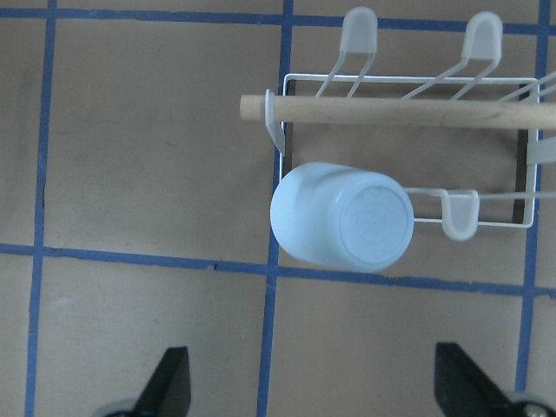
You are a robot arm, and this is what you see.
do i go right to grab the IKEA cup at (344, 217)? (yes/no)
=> yes
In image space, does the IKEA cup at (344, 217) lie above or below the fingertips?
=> above
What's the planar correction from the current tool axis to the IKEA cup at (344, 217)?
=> right 0.9 inches, up 1.9 inches
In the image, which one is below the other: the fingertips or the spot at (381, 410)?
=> the spot at (381, 410)
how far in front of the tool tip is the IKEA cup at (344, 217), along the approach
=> approximately 2.6 inches
